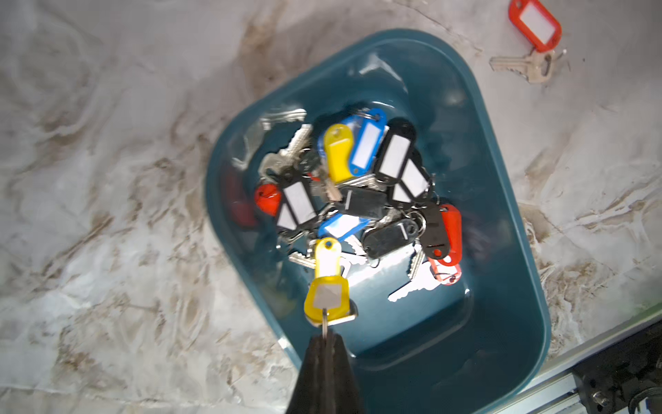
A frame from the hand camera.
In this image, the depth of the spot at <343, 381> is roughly 0.068 m.
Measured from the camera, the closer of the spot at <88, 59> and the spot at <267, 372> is the spot at <88, 59>.
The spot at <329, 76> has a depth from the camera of 0.124 m.
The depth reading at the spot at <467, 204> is 0.173 m.
